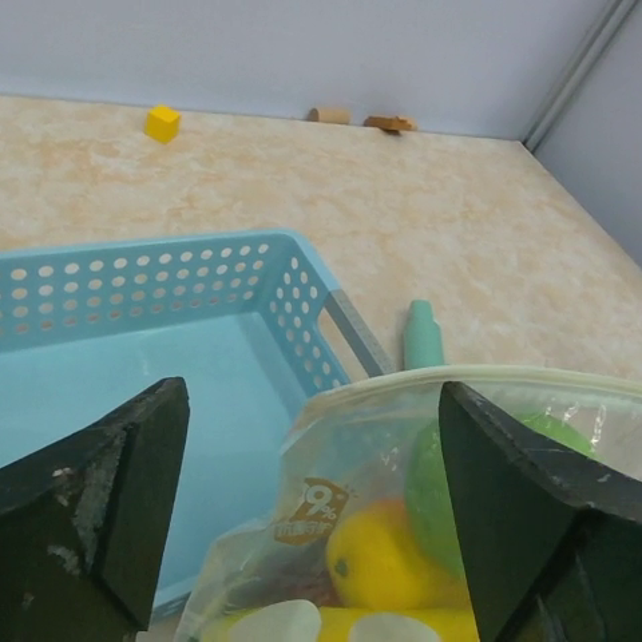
- On which side, left or right, of the fingers is the bag at (344,558)?
- Right
